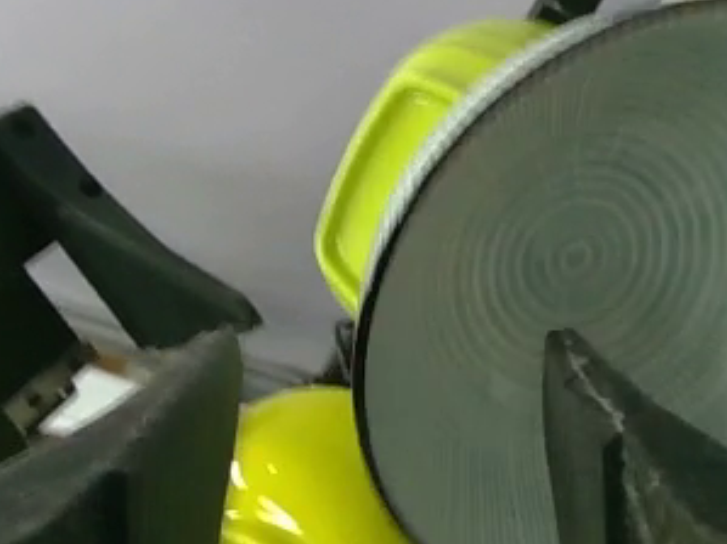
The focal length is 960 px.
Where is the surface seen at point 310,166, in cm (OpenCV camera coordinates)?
(-4.6, -9.4, 84.3)

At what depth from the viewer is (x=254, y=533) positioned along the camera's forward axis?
0.227 metres

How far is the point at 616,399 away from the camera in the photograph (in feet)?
0.354

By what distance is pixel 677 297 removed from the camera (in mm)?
173

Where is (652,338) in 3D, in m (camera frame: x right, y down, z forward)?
(0.054, 0.012, 0.176)

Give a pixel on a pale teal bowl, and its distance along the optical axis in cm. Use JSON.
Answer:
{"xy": [696, 287], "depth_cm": 17.2}

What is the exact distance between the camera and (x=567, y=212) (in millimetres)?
164

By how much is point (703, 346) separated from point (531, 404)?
0.114 ft

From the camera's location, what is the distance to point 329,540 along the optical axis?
222 millimetres

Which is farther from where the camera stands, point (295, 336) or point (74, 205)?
point (295, 336)

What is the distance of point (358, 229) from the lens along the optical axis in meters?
0.241

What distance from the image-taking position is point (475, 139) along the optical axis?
0.487 ft

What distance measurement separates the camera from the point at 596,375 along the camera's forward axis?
11.6 centimetres

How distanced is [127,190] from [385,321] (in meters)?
0.747

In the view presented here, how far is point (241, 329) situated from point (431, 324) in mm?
174

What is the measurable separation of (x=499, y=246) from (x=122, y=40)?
652 mm

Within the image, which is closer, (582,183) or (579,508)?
(579,508)

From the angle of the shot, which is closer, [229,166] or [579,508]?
[579,508]
